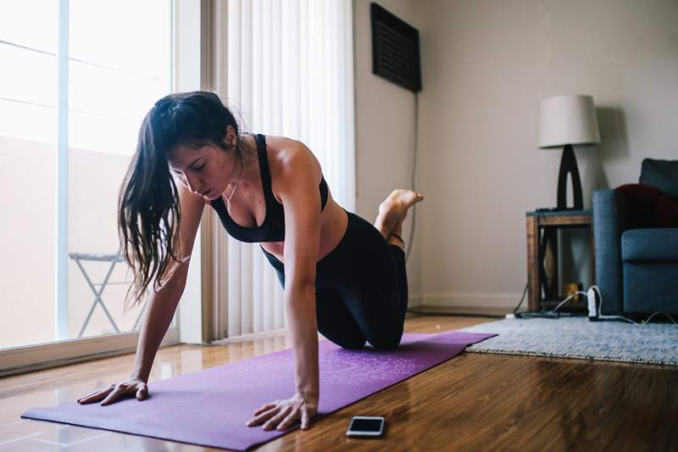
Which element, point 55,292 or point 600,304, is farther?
point 600,304

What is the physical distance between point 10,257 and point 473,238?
3.15 metres

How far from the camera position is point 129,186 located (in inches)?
52.8

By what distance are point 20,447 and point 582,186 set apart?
378 cm

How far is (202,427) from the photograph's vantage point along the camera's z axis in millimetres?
1280

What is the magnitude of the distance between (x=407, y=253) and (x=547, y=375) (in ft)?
9.16

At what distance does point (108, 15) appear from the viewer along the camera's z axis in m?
2.89

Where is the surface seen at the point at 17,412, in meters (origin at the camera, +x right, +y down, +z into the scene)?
(-0.82, 0.47, 1.55)

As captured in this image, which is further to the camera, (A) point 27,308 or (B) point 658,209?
(B) point 658,209

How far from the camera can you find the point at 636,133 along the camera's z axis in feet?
13.1

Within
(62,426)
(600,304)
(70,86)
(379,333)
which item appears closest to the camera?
(62,426)

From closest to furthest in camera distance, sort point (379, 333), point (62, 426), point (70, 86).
point (62, 426) → point (379, 333) → point (70, 86)

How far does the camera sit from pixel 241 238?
5.39 feet

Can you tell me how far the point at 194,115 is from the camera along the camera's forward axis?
1.30m

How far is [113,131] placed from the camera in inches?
117

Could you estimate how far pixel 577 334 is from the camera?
2627mm

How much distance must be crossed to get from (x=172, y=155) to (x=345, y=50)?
8.97 feet

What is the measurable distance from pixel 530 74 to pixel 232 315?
2859mm

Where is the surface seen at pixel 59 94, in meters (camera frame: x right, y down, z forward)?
(-1.12, -0.53, 2.45)

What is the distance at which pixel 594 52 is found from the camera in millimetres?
4176

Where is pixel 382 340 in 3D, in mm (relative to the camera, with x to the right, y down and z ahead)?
(161, 421, 2238)

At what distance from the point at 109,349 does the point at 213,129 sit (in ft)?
5.00

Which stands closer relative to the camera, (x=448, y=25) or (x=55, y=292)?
(x=55, y=292)
